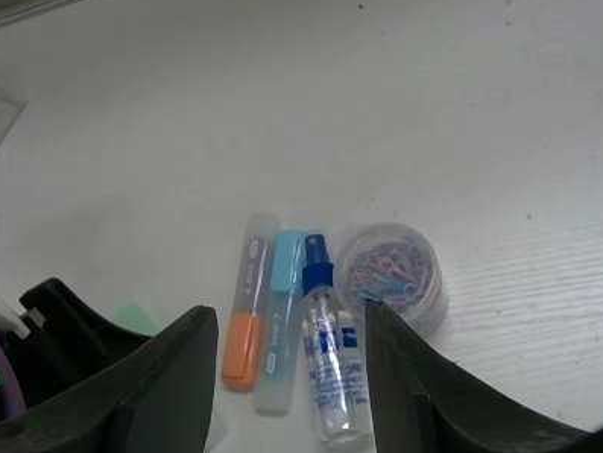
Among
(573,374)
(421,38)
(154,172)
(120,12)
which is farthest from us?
(120,12)

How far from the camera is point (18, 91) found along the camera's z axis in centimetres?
57.4

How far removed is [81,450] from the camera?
0.064 metres

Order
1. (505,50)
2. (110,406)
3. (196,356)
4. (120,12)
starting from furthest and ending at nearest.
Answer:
(120,12) → (505,50) → (196,356) → (110,406)

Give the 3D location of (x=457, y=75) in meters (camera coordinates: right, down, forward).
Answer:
(0.111, -0.107, 0.426)

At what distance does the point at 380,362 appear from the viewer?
0.108 m

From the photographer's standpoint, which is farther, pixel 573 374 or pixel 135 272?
pixel 135 272

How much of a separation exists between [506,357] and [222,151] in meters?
0.256

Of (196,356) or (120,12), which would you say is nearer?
(196,356)

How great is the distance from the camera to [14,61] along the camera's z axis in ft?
1.954

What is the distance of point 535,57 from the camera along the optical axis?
0.413m

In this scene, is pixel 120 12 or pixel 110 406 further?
pixel 120 12

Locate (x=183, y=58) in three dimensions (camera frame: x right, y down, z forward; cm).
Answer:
(-10.2, -14.4, 52.1)

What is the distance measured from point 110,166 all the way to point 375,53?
232 mm

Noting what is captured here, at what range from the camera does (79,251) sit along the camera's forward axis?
47.1cm

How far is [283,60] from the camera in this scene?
1.587ft

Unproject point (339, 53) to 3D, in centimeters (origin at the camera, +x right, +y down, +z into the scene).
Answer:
(3.0, -13.4, 46.9)

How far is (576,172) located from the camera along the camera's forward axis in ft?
1.216

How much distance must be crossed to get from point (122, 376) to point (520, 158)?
342mm

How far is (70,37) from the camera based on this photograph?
58.4 centimetres

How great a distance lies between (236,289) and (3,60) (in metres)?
0.381

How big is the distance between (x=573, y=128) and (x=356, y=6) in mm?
200

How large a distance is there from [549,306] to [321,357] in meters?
0.135
